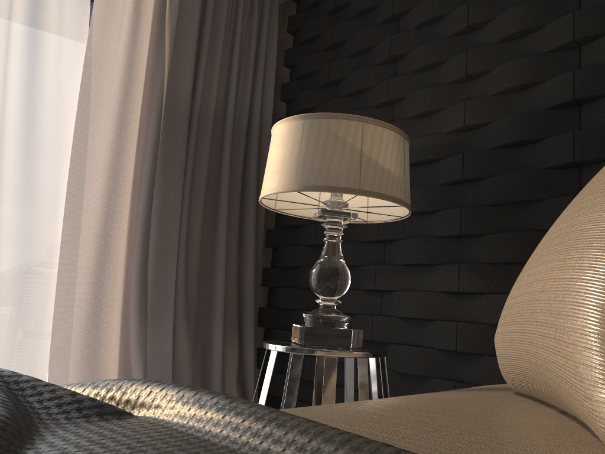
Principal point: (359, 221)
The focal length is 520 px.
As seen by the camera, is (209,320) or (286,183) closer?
(286,183)

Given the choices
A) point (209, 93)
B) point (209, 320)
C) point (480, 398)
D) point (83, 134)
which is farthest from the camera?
point (209, 93)

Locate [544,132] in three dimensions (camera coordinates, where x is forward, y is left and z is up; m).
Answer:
(1.67, -0.59, 0.29)

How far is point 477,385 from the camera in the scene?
5.56ft

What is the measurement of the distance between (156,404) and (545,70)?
5.51 feet

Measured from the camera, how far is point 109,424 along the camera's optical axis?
0.31 metres

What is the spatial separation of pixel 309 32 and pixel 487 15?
3.61ft

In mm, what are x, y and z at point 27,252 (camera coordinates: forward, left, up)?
(1930, 1234, -112)

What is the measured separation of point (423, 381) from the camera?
1.86 m

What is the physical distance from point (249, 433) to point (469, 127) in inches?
69.3

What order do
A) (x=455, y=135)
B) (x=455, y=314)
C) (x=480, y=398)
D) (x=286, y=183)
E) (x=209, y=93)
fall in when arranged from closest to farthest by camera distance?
(x=480, y=398) → (x=286, y=183) → (x=455, y=314) → (x=455, y=135) → (x=209, y=93)

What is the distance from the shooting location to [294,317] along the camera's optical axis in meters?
2.44

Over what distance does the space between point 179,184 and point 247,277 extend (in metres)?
0.56

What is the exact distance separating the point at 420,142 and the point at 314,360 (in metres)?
1.04

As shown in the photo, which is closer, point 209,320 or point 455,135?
point 455,135

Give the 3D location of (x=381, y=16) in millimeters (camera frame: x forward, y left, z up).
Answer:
(2340, -99, 925)

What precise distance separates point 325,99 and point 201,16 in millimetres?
757

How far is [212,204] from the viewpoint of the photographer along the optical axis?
8.41 ft

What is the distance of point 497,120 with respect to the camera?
1798 mm

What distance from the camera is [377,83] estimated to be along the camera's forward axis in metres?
2.30

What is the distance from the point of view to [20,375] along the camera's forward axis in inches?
13.6

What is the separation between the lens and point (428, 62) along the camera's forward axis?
2.06 meters

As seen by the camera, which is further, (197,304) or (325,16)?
(325,16)
